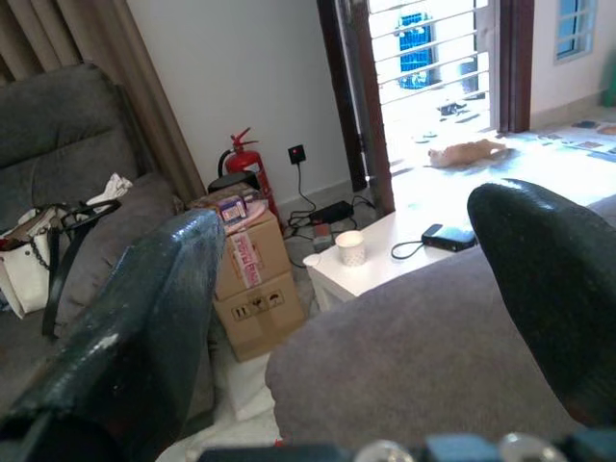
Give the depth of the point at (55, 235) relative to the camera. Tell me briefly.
The distance from the camera to the point at (55, 235) is 3 ft.
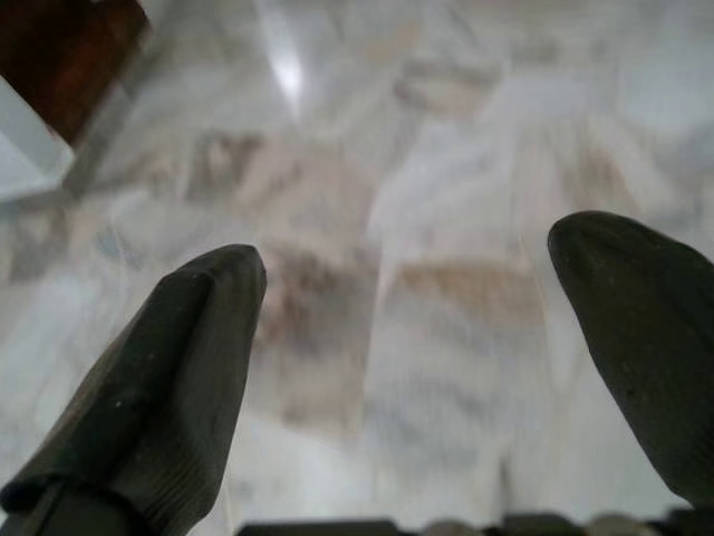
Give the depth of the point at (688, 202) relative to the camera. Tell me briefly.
The distance from the camera to the point at (688, 202) is 3 ft.
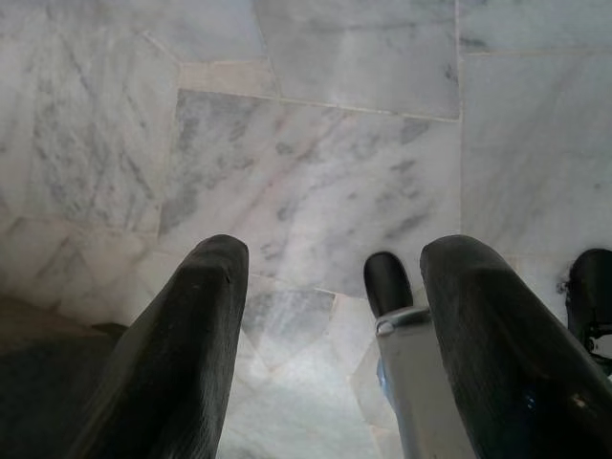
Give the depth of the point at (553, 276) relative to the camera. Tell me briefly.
The distance from the camera to the point at (553, 276) is 2 ft.
